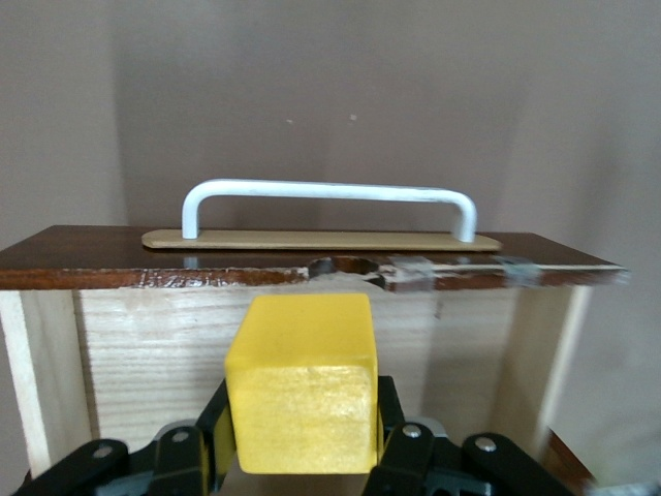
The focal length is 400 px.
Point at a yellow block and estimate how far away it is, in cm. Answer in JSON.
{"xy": [301, 380], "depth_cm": 13.1}
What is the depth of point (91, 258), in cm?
18.1
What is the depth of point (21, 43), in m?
0.284
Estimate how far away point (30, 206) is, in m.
0.320
